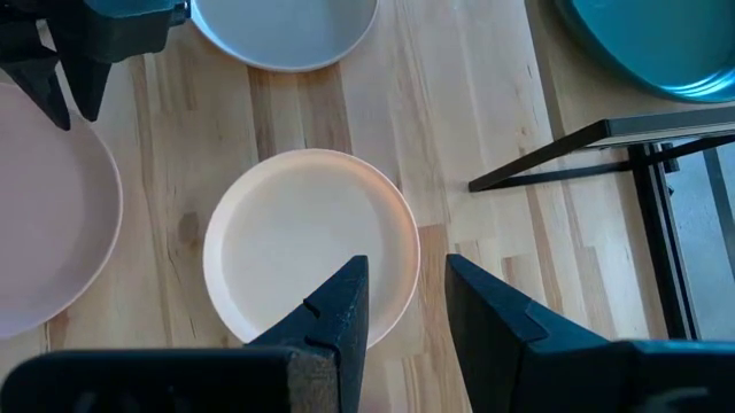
> Please estimate the fingertips' distance from the teal plate seen at <662, 40>. (Unit: centimetres)
about 27.5 cm
